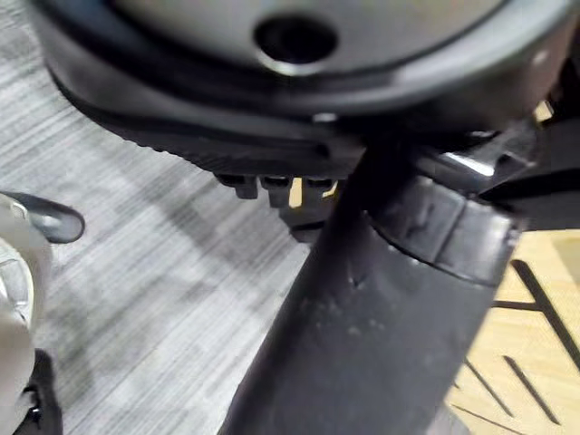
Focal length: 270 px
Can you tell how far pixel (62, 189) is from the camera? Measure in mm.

503

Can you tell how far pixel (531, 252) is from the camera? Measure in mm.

270

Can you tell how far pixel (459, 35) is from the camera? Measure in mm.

41

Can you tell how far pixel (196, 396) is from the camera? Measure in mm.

575

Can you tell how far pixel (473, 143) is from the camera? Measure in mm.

56

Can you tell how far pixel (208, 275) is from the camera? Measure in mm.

594

